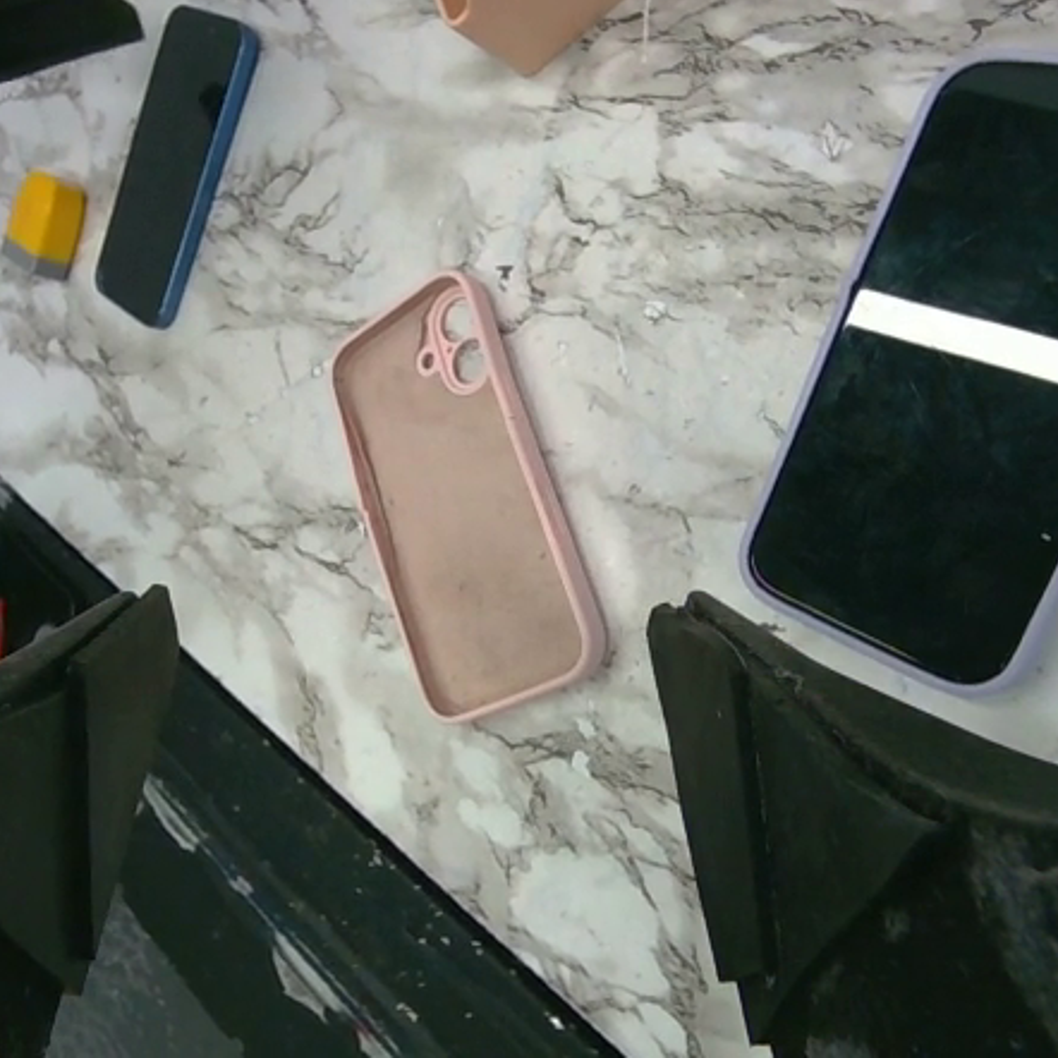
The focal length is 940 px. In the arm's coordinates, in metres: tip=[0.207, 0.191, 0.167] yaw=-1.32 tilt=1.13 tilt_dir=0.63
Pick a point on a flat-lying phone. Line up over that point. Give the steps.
Flat-lying phone: at (1025, 298)
Where the gripper would land: (771, 606)
Offset right in the image ≈ 0.071 m
Offset up in the image ≈ 0.072 m
Image right, in the arm's axes = (cos(yaw), sin(yaw)) = (cos(-1.32), sin(-1.32)) = (0.248, -0.969)
Image up, in the arm's axes = (-sin(yaw), cos(yaw)) = (0.969, 0.248)
Move = offset right * image right + offset up * image up = 0.071 * (0.248, -0.969) + 0.072 * (0.969, 0.248) = (0.087, -0.051) m
New position = tip + move = (0.207, 0.191) + (0.087, -0.051) = (0.294, 0.140) m
Distance to move = sqrt(0.087^2 + (-0.051)^2) = 0.101 m
Lined up already (within 0.02 m)? 0.101 >= 0.02, so no
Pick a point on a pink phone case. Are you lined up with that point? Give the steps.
Pink phone case: at (491, 597)
Where the gripper would land: (771, 606)
Offset right in the image ≈ -0.097 m
Offset up in the image ≈ 0.004 m
Image right, in the arm's axes = (cos(yaw), sin(yaw)) = (cos(-1.32), sin(-1.32)) = (0.248, -0.969)
Image up, in the arm's axes = (-sin(yaw), cos(yaw)) = (0.969, 0.248)
Move = offset right * image right + offset up * image up = -0.097 * (0.248, -0.969) + 0.004 * (0.969, 0.248) = (-0.020, 0.095) m
New position = tip + move = (0.207, 0.191) + (-0.020, 0.095) = (0.187, 0.286) m
Distance to move = sqrt((-0.020)^2 + 0.095^2) = 0.097 m
Lined up (within 0.02 m)? 0.097 >= 0.02, so no
